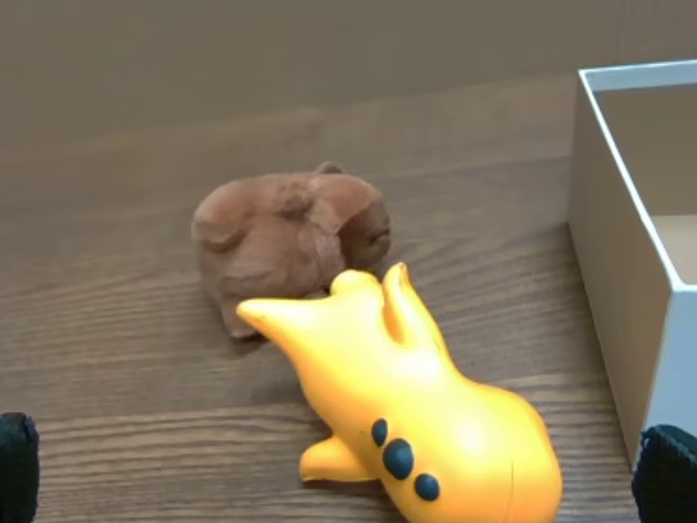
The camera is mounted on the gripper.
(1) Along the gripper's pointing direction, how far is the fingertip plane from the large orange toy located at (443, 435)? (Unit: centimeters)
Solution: 8.2 cm.
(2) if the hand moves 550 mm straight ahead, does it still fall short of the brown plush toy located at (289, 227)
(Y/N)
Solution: N.
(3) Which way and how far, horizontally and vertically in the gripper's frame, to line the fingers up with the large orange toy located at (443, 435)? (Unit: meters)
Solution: Right 0.034 m / down 0.079 m.
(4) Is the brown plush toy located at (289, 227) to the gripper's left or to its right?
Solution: Left.
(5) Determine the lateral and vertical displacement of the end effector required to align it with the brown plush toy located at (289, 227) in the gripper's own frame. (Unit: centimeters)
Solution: Left 2.8 cm / down 7.0 cm.
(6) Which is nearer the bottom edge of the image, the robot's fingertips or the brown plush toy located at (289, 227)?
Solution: The robot's fingertips.
